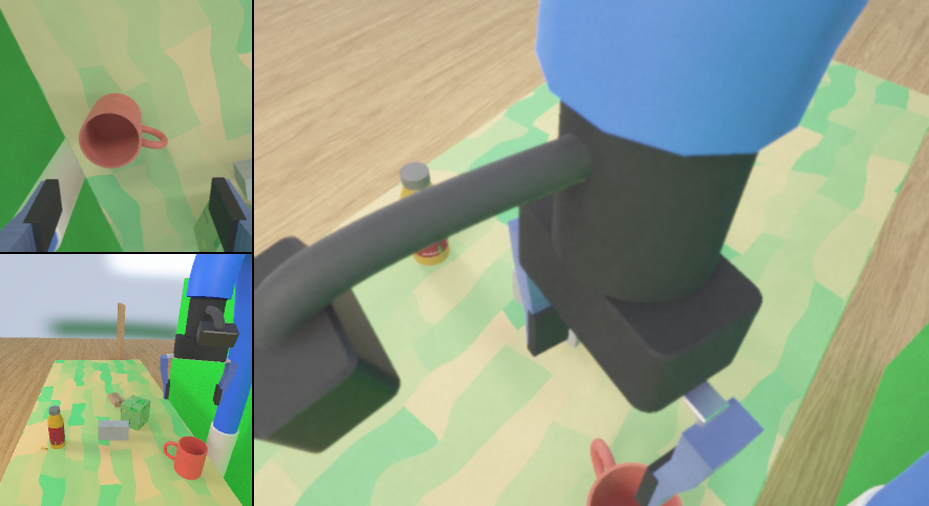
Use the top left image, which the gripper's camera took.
pixel x=158, y=180 camera distance (mm):
436
the mug located at x=115, y=132 z-depth (mm):
407
depth at pixel x=129, y=41 (mm):
363
depth of pixel x=58, y=79 (mm):
387
true distance pixel x=158, y=180 to the mug located at x=115, y=132 (mm):
106
pixel x=24, y=81 camera distance (mm):
876
pixel x=81, y=10 distance from viewpoint (mm):
353
